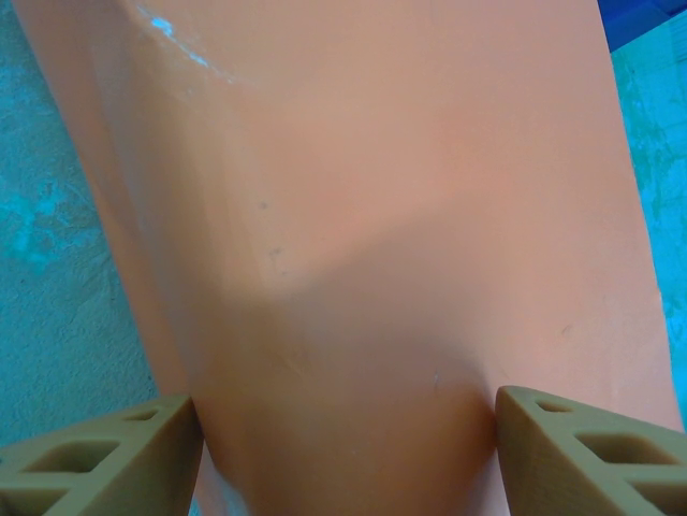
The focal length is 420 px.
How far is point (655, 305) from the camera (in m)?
0.140
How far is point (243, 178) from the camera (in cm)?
7.5
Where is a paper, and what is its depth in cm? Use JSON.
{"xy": [365, 215], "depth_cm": 8.6}
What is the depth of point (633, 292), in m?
0.134
